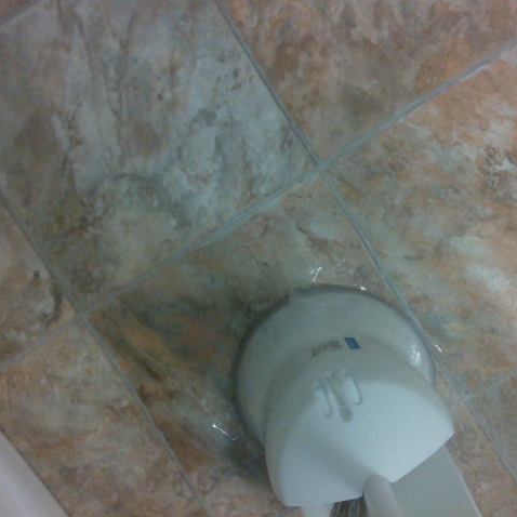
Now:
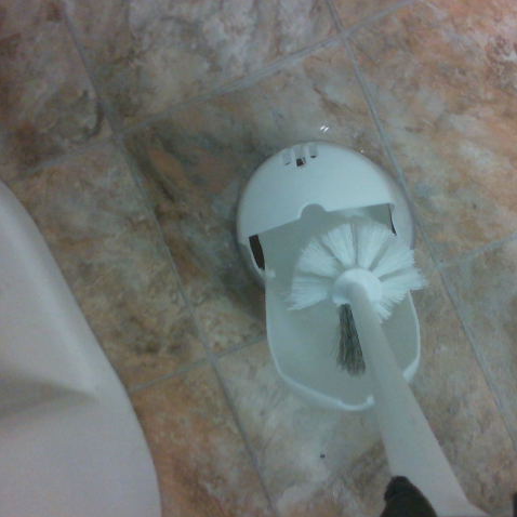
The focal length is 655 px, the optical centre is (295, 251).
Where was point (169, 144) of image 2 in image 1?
[144, 316]
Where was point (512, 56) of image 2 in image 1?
[505, 165]
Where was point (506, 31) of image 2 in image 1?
[495, 139]
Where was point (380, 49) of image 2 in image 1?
[363, 177]
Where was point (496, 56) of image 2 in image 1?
[489, 168]
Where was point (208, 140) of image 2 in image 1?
[188, 304]
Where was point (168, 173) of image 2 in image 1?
[148, 349]
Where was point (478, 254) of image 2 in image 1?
[504, 380]
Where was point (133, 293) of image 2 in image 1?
[130, 490]
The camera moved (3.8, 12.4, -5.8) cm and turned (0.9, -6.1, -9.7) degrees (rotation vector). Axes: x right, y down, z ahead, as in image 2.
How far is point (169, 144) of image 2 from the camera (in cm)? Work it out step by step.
In image 1: (144, 316)
Lens distortion: small
With the camera's turn undone = (144, 316) rotated by (-0.9, 6.1, 9.7) degrees = (206, 305)
Shift in y = 305 - 144 = 161 px
Pixels from centre = 305 - 251 = 54 px
Depth = (focal length · move down - pixels from centre · move ahead) / shift = (655 · 12.4 - 54 · (-5.8)) / 161 = (8122 - (-313.2)) / 161 = 8435.2 / 161 = 52.4 cm
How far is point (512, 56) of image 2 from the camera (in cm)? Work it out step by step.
In image 1: (505, 165)
Lens distortion: small
With the camera's turn undone = (505, 165) rotated by (-0.9, 6.1, 9.7) degrees = (596, 216)
Shift in y = 216 - 56 = 160 px
Pixels from centre = 216 - 251 = -35 px
Depth = (focal length · move down - pixels from centre · move ahead) / shift = (655 · 12.4 - (-35) · (-5.8)) / 160 = (8122 - 203) / 160 = 7919 / 160 = 49.5 cm
